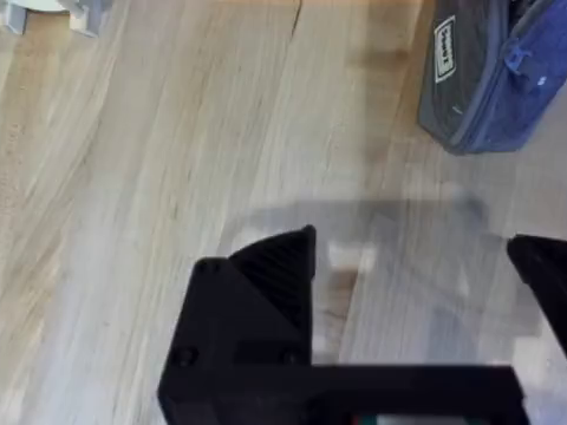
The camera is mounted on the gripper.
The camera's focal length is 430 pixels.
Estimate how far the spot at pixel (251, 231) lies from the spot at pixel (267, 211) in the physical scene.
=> 0.8 inches
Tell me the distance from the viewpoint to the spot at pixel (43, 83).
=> 14.6 inches
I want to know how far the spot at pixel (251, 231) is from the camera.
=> 12.7 inches
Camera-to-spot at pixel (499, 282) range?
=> 11.2 inches
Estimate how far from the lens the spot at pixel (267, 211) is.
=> 12.6 inches
